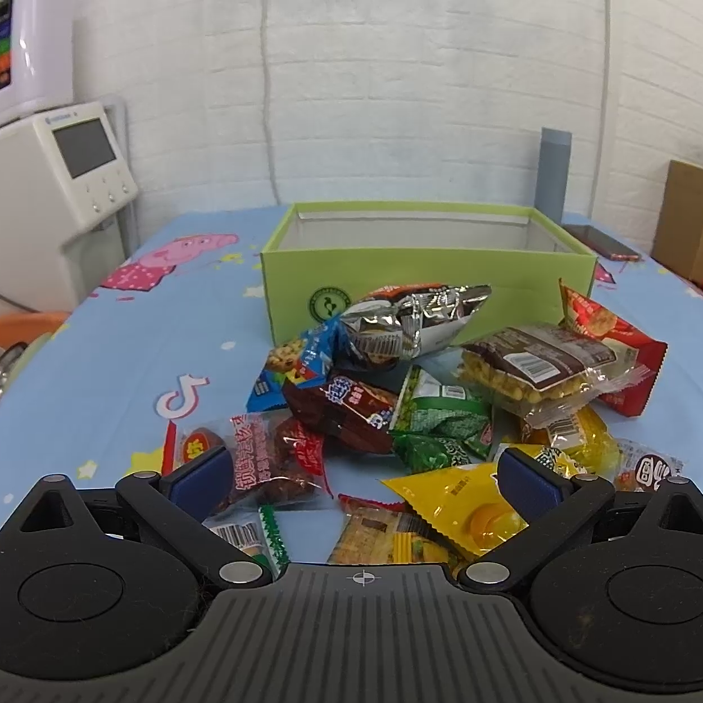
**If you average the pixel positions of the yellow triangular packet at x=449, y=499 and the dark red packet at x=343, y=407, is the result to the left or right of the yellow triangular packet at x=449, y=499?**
left

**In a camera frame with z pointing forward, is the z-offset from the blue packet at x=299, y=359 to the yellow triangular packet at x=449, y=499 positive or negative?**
negative

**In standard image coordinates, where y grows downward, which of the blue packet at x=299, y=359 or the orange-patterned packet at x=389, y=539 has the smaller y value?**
the blue packet

